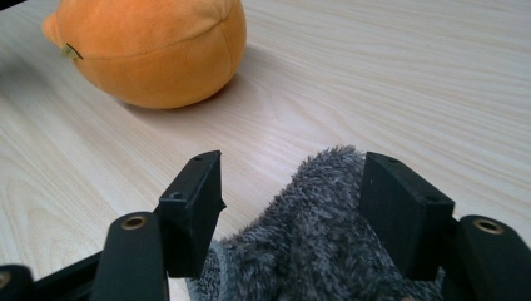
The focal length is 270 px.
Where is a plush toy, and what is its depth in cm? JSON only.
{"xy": [157, 50], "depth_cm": 17.3}
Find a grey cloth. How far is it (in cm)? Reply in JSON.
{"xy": [313, 250], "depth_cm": 10.5}
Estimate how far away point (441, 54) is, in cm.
24.4
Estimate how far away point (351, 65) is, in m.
0.248
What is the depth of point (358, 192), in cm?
12.6
